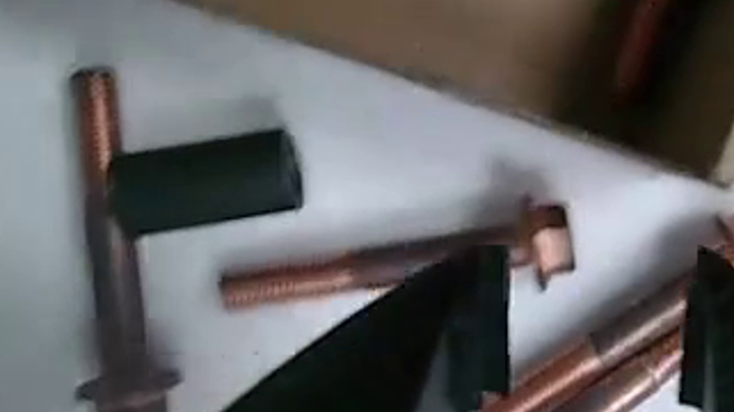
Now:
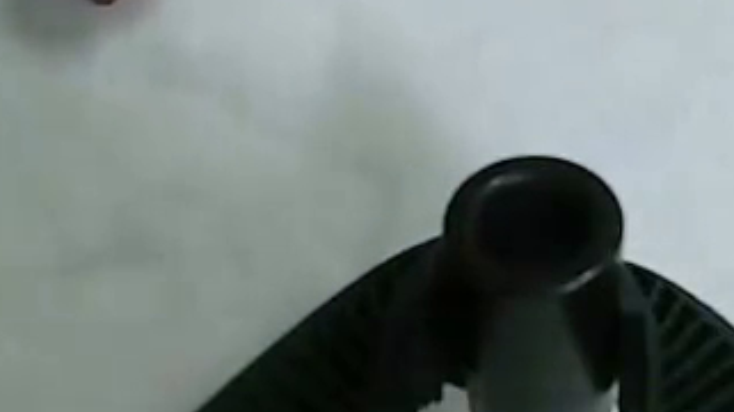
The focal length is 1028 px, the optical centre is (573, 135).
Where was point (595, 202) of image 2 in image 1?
out of view
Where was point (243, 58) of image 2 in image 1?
out of view
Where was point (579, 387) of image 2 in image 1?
out of view
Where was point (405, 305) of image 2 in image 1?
on the gripper
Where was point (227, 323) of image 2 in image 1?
out of view
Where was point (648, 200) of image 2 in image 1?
out of view
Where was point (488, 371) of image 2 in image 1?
out of view
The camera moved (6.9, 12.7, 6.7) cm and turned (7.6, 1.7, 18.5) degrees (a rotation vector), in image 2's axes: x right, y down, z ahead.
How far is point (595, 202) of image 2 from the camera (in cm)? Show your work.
Match in image 1: out of view, so can't triangulate
Estimated depth: about 11.3 cm
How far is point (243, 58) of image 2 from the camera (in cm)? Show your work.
Match in image 1: out of view, so can't triangulate
Estimated depth: about 14.5 cm
